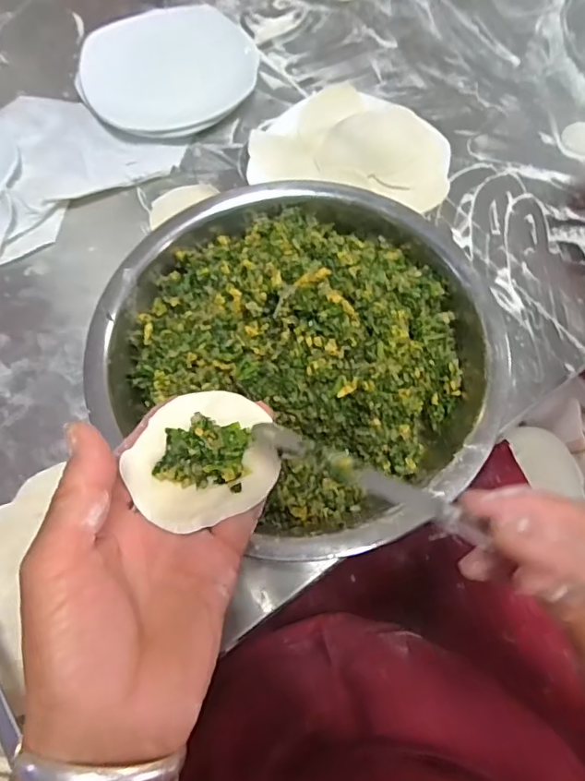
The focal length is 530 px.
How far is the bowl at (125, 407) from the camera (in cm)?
40.6
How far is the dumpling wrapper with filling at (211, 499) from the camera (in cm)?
25.9
